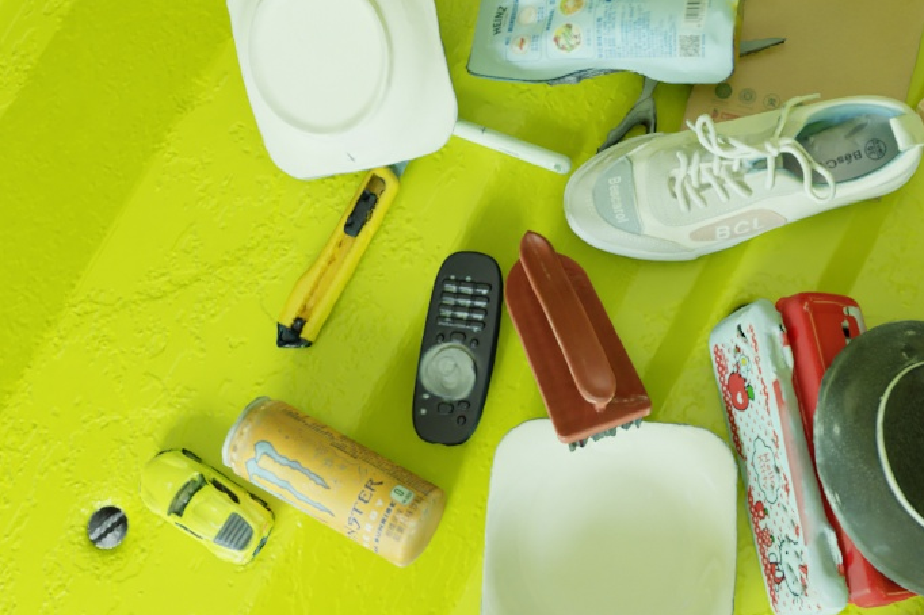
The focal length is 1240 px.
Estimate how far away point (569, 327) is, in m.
0.778
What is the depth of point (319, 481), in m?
0.802
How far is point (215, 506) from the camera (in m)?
0.839
